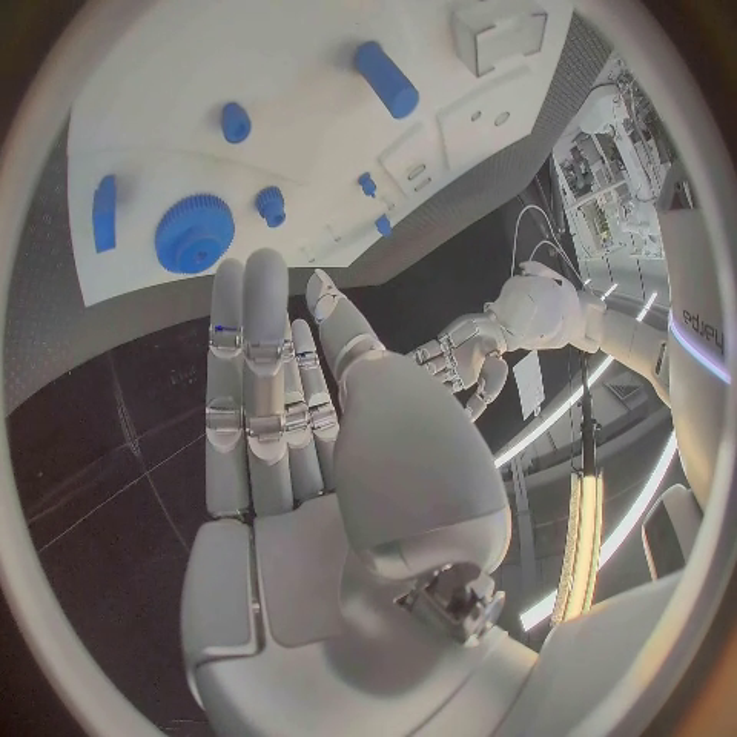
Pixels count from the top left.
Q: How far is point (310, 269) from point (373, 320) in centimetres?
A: About 75.0 cm.
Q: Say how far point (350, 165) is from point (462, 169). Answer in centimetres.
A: approx 20.4 cm
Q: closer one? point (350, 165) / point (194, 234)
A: Closer: point (194, 234)
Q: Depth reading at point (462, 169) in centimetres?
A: It's 23.8 cm away.
